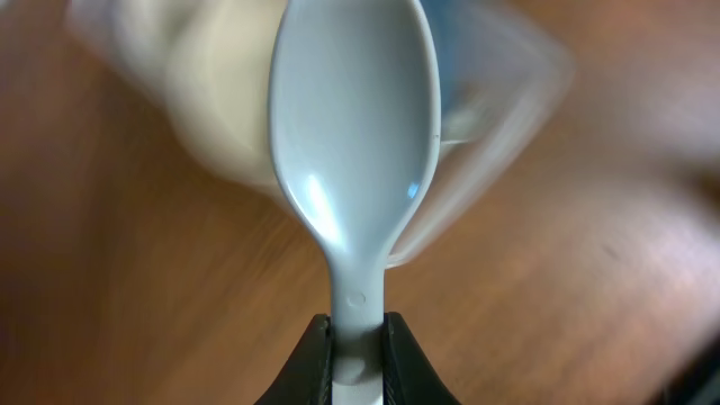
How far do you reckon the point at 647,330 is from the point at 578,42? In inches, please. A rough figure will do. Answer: Roughly 10 in.
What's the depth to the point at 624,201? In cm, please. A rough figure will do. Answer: Roughly 32 cm.
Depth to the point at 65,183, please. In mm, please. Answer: Roughly 370 mm.
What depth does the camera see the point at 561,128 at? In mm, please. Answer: Roughly 324 mm.
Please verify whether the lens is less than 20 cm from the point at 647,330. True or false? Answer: False.
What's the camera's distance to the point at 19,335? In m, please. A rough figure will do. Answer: Roughly 0.36 m.
